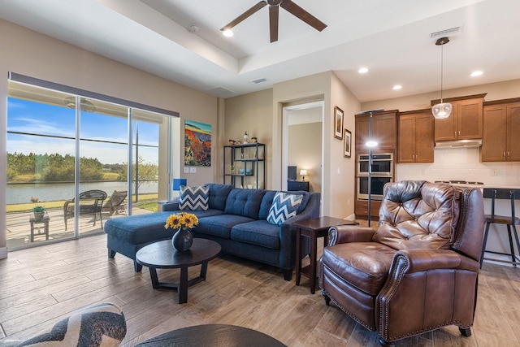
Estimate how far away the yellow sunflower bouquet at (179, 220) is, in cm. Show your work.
Edges: (165, 221), (198, 220)
Actual size ≈ 31.6 cm
Size in the image = √((198 − 165)² + (221 − 220)²) = 33 px
Focal length ≈ 240 px
Depth = focal length × actual size / size in the image = 240 × 31.6 / 33 = 229.8 cm
